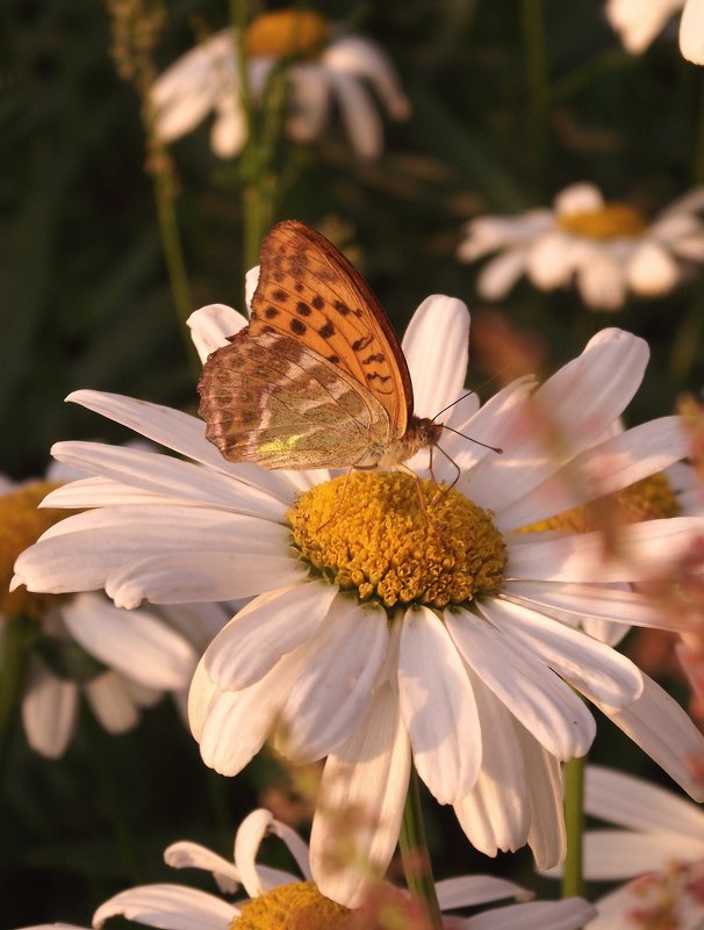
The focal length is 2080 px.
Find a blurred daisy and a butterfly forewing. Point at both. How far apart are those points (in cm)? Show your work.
Blurred daisy: pixel (307, 81), depth ≈ 64.6 cm
Butterfly forewing: pixel (330, 315), depth ≈ 29.5 cm
Offset across the image ≈ 9.9 cm
Depth offset = 64.6 - 29.5 = 35.1 cm
Straight-line distance = sqrt(offset across the image^2 + depth offset^2) = sqrt(9.9^2 + 35.1^2) = 36.5 cm
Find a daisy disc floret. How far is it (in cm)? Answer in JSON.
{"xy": [397, 539], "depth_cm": 28.2}
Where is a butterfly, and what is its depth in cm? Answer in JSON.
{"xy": [313, 368], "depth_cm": 30.6}
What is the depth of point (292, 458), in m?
0.31
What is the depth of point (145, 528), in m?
0.27
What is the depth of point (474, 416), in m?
0.31
